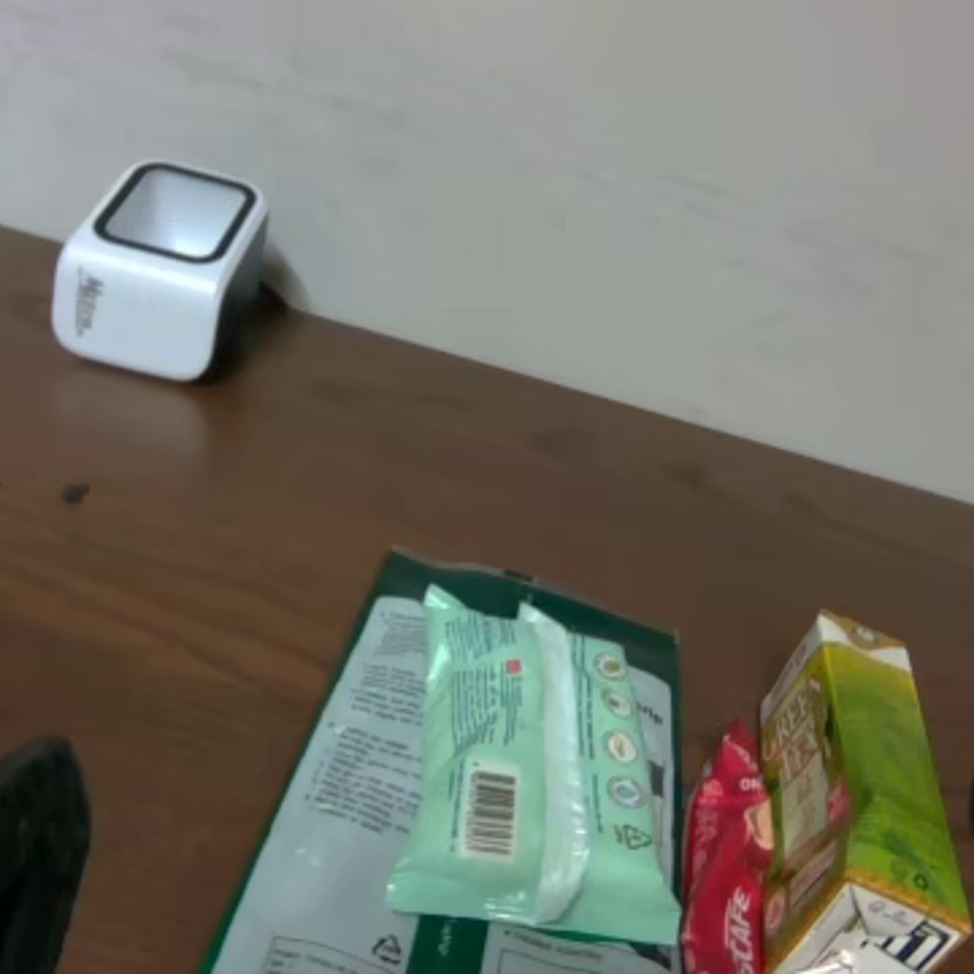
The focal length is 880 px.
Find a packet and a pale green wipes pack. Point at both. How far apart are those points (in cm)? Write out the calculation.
Packet: pixel (729, 837), depth ~ 29.9 cm
Pale green wipes pack: pixel (531, 840), depth ~ 25.5 cm
Difference across the image ~ 7.0 cm
Depth difference = 29.9 - 25.5 = 4.4 cm
Straight-line distance = sqrt(difference across the image**2 + depth difference**2) = sqrt(7.0**2 + 4.4**2) = 8.3 cm
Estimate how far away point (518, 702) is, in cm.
29.3
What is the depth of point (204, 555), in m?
0.37
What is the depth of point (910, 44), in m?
0.50
